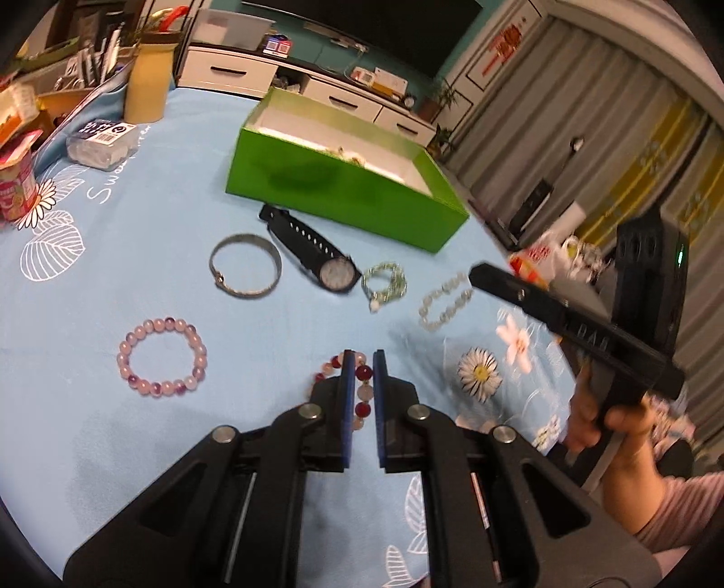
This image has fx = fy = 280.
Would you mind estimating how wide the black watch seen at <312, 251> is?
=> 31 millimeters
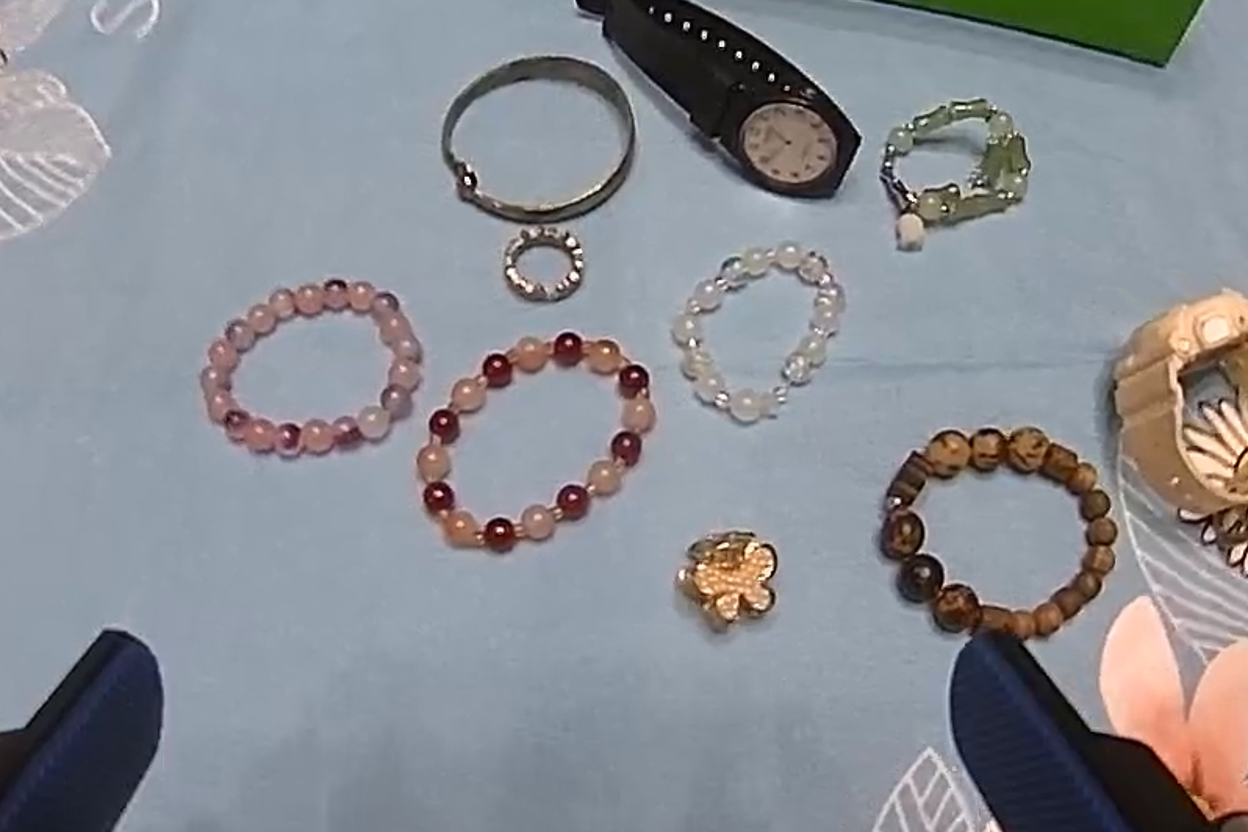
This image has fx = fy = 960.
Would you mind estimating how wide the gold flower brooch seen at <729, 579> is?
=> 23 millimeters
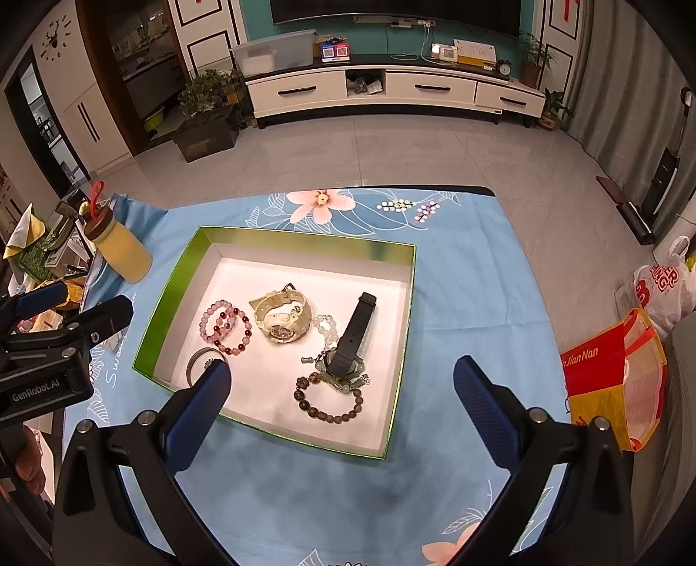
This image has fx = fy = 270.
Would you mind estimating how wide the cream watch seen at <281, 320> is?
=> 62 millimeters
